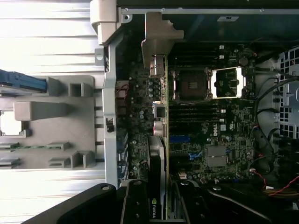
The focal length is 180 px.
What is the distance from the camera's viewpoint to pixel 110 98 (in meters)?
0.25

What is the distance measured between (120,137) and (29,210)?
0.32 meters

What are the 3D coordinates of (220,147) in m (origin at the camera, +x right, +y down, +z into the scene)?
(0.157, 0.074, 0.407)

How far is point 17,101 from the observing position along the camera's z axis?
40.1 centimetres

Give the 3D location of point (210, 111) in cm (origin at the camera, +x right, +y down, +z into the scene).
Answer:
(13.4, -0.6, 40.3)

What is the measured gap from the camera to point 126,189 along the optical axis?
0.344ft

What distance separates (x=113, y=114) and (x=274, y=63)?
15.83 inches

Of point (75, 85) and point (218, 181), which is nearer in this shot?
point (75, 85)

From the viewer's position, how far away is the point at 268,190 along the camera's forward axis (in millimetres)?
358

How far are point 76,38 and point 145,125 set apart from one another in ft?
0.81

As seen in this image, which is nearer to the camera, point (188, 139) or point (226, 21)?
point (226, 21)

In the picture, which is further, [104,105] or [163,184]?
[104,105]

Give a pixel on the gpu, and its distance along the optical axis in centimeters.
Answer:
[158,154], 13.5 centimeters

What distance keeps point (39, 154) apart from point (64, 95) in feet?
0.48

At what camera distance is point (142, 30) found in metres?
0.32

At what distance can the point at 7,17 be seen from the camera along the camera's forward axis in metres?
0.40

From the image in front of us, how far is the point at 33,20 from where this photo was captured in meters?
0.40

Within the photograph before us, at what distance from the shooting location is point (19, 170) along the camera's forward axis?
41.4cm
